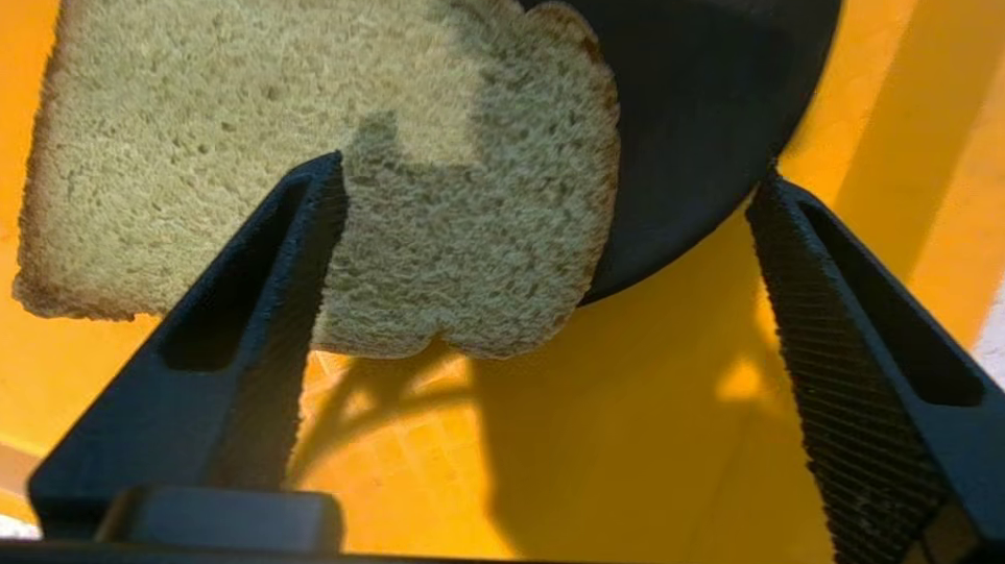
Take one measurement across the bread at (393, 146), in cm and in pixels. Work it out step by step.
Real span ≈ 13.4 cm
Edges: (44, 79), (614, 189)
Apparent span = sqrt((614 - 44)^2 + (189 - 79)^2) = 581 px
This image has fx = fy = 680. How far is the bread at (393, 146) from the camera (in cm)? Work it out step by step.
Depth = focal length * real span / apparent span = 680 * 13.4 / 581 = 15.7 cm
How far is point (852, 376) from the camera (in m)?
0.088
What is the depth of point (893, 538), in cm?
7.7
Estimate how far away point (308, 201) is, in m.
0.111
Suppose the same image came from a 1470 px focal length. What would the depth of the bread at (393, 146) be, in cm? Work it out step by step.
Depth = focal length * real span / apparent span = 1470 * 13.4 / 581 = 33.9 cm
